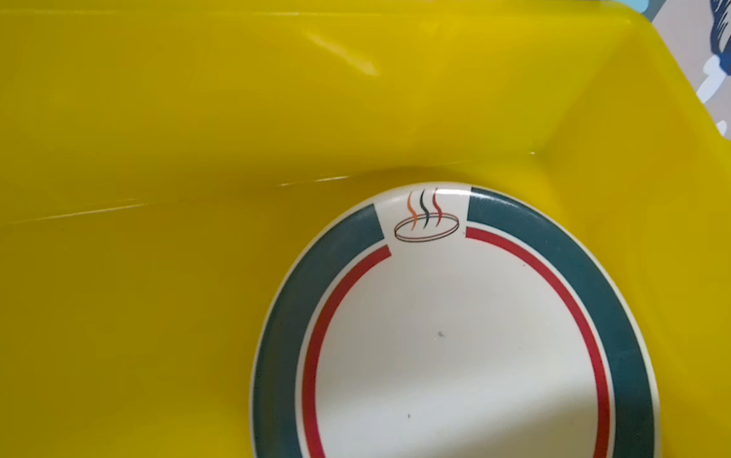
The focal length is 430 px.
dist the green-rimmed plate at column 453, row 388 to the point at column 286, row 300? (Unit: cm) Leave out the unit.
7.7

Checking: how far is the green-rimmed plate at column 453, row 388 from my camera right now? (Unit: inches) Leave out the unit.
7.0

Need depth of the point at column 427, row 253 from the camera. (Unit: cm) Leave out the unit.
20.3

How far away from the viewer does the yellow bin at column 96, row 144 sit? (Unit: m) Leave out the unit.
0.177

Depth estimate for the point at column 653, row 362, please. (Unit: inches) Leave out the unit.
7.5

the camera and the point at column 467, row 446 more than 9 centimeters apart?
yes

